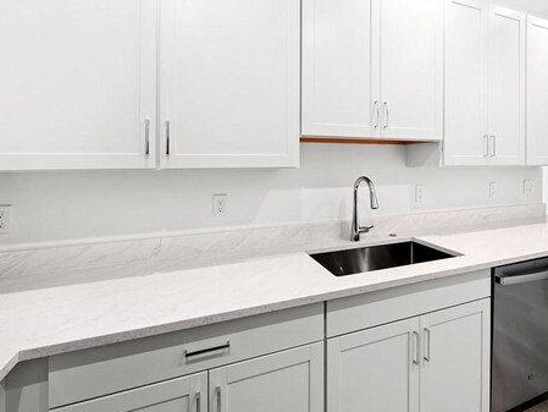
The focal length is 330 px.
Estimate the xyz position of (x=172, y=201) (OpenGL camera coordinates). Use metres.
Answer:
(-0.49, 0.03, -1.72)

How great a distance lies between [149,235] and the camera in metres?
1.70

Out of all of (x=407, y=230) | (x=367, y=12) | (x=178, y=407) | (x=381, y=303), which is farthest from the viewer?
(x=407, y=230)

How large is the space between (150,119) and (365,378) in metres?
1.34

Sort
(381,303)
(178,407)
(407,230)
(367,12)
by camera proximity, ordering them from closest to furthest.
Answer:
1. (178,407)
2. (381,303)
3. (367,12)
4. (407,230)

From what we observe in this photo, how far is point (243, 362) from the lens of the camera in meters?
1.18

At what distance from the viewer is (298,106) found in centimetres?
154

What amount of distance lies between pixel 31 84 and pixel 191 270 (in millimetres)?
914

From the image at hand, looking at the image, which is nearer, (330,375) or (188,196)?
(330,375)

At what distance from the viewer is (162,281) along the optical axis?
1420mm

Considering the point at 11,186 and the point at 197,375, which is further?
the point at 11,186

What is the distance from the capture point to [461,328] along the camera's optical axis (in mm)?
1499

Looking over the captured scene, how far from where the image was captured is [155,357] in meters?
1.10

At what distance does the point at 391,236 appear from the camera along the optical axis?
203 cm

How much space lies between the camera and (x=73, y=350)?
40.3 inches

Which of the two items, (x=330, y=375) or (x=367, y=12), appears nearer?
(x=330, y=375)

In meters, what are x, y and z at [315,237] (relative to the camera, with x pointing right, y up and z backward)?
(0.26, -0.18, -1.97)

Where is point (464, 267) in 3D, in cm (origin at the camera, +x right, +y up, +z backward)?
(87, -28, -144)

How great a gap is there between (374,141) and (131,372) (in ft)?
5.46

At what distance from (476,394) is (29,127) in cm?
220

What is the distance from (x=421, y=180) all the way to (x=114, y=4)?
6.51ft

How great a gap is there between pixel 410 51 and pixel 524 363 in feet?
5.82

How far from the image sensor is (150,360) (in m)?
1.09
